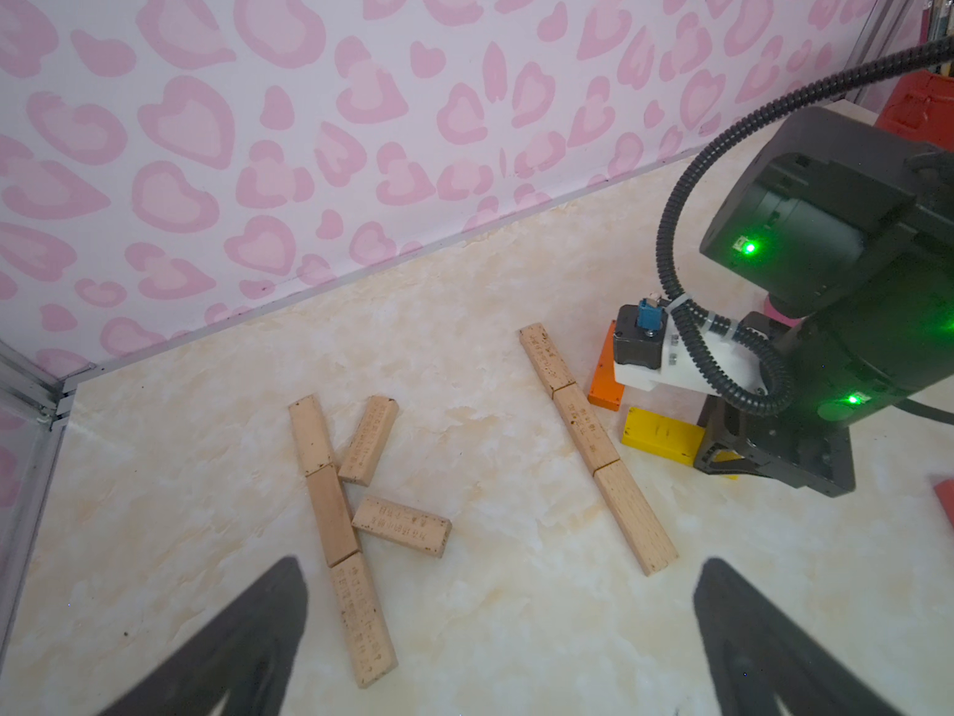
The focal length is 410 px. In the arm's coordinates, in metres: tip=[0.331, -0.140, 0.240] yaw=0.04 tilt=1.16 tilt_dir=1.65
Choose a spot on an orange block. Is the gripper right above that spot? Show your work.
Orange block: pixel (605, 395)
Where the gripper would land: (530, 665)
Error right in the image ≈ 0.075 m
Error up in the image ≈ 0.182 m
Image right, in the arm's axes = (cos(yaw), sin(yaw)) = (cos(0.04), sin(0.04)) = (0.999, 0.040)
Image up, in the arm's axes = (-sin(yaw), cos(yaw)) = (-0.040, 0.999)
Move = error right × image right + error up × image up = 0.075 × (0.999, 0.040) + 0.182 × (-0.040, 0.999) = (0.068, 0.185) m
Goal = tip + move = (0.331, -0.140) + (0.068, 0.185) = (0.399, 0.045) m
Distance to move = √(0.068² + 0.185²) = 0.197 m
Lined up (within 0.02 m)? 0.197 ≥ 0.02, so no
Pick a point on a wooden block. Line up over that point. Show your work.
Wooden block: pixel (407, 526)
Where the gripper would land: (530, 665)
Error right in the image ≈ -0.091 m
Error up in the image ≈ 0.082 m
Image right, in the arm's axes = (cos(yaw), sin(yaw)) = (cos(0.04), sin(0.04)) = (0.999, 0.040)
Image up, in the arm's axes = (-sin(yaw), cos(yaw)) = (-0.040, 0.999)
Move = error right × image right + error up × image up = -0.091 × (0.999, 0.040) + 0.082 × (-0.040, 0.999) = (-0.094, 0.078) m
Goal = tip + move = (0.331, -0.140) + (-0.094, 0.078) = (0.237, -0.062) m
Distance to move = √((-0.094)² + 0.078²) = 0.122 m
Lined up already (within 0.02 m)? 0.122 ≥ 0.02, so no
